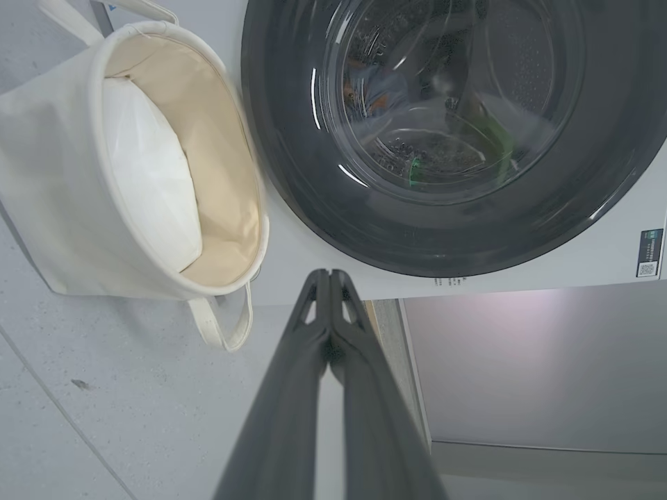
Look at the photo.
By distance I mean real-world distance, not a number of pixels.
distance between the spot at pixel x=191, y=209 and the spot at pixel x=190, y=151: 2.5 in.
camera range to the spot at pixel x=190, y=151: 14.7 in.
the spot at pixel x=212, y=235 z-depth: 16.2 in.
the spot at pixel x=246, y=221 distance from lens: 15.9 in.
